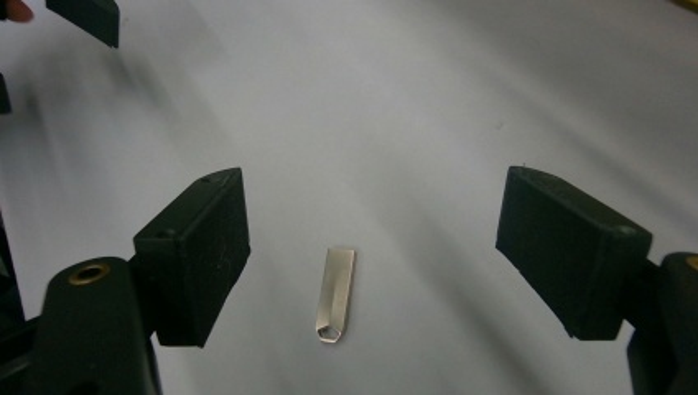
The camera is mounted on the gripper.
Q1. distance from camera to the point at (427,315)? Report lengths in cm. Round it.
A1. about 14 centimeters

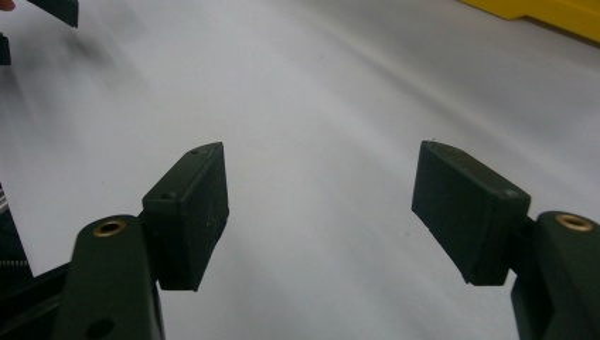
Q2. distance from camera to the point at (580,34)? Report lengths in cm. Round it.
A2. about 18 centimeters

